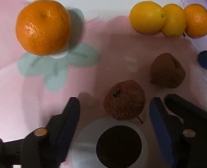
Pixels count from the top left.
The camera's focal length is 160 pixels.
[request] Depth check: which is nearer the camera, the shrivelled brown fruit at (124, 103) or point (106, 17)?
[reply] shrivelled brown fruit at (124, 103)
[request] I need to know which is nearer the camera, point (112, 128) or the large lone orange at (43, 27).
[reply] large lone orange at (43, 27)
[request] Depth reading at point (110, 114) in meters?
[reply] 0.136
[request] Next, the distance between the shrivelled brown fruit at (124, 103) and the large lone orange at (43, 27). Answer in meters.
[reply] 0.080
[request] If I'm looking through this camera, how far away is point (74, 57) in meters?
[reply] 0.139
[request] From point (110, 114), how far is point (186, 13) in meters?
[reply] 0.129
